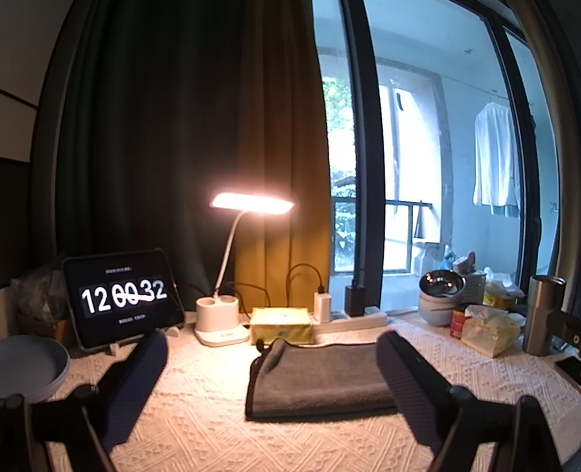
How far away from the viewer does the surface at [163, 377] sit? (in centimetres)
Roughly 37 centimetres

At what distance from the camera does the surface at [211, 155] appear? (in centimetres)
Roughly 61 centimetres

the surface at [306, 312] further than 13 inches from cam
Yes

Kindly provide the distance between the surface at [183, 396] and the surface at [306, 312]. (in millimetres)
Roughly 312 millimetres

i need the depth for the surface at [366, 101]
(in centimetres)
Roughly 76 centimetres

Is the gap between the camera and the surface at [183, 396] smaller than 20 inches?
Yes

